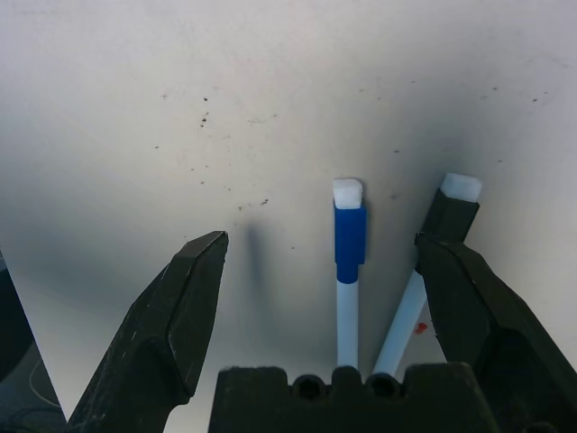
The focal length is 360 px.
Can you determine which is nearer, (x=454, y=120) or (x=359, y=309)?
(x=454, y=120)

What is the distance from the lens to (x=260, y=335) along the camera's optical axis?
0.562 ft

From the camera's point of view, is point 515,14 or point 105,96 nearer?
point 515,14

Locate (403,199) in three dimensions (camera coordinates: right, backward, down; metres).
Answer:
(0.045, -0.136, -0.005)

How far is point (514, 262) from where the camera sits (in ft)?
0.469

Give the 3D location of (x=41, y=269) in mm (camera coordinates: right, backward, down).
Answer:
(-117, -166, 27)

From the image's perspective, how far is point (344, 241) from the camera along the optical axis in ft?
0.459

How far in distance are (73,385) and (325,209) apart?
0.180 m

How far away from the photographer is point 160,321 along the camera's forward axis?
0.079 m

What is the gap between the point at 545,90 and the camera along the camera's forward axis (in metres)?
0.116

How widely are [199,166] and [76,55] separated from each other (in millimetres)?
57

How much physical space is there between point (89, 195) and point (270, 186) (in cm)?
7.7

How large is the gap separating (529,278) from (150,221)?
0.161 meters

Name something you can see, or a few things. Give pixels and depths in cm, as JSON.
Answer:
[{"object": "black-capped pen", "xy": [450, 216], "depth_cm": 13.0}, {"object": "blue-capped pen", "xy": [348, 262], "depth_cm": 14.4}]

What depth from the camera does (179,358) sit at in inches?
3.21

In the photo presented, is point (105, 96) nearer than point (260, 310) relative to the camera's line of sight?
Yes

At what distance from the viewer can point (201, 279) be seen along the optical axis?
0.100 metres

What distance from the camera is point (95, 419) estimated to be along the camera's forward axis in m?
0.060
